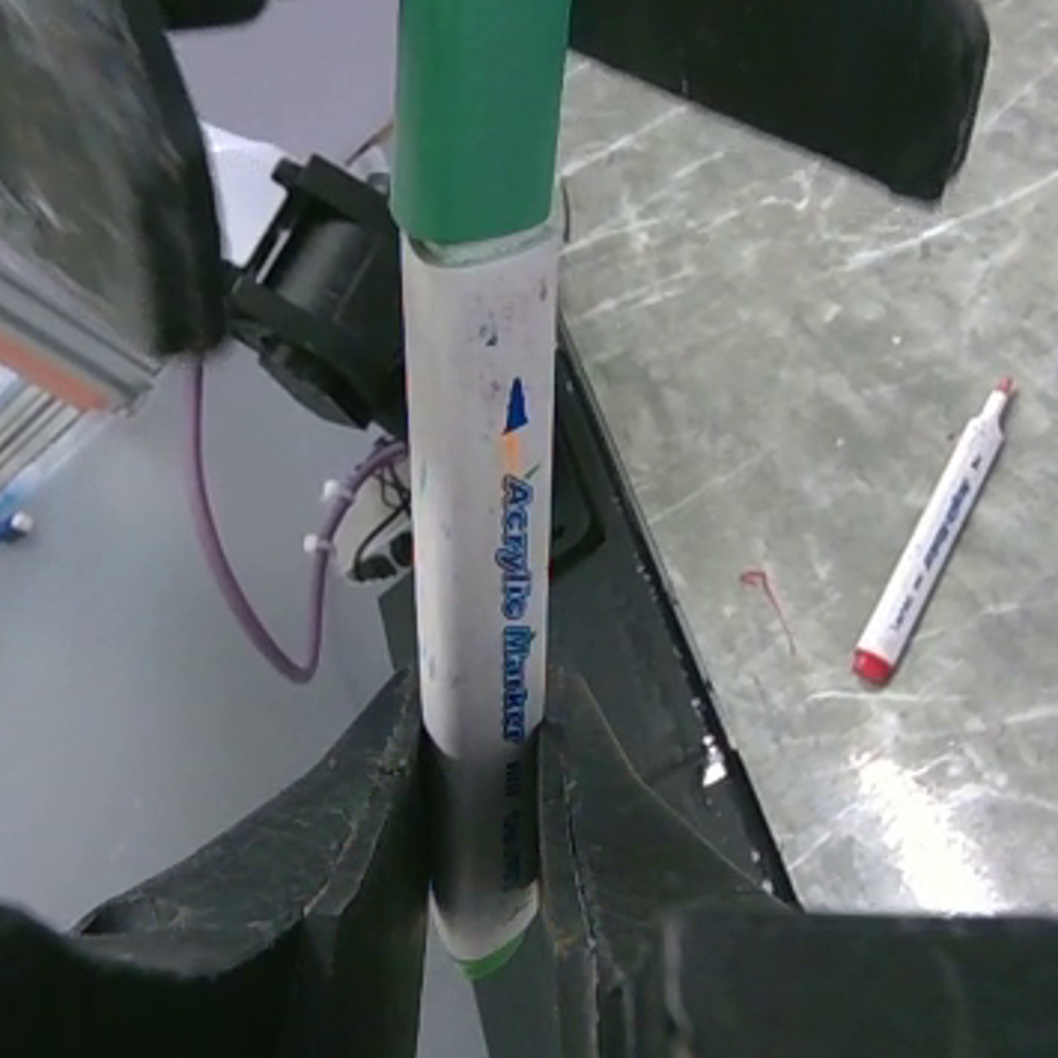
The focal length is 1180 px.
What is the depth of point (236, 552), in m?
0.646
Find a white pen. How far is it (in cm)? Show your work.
Location: (886, 633)
Opposite edges: (864, 681), (1009, 381)
Size in the image = sqrt((1009 - 864)^2 + (681 - 381)^2) = 333 px
Physical size ≈ 11.4 cm
Depth = focal length * physical size / size in the image = 1180 * 11.4 / 333 = 40.4 cm
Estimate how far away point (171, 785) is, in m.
0.589
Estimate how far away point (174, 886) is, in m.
0.081
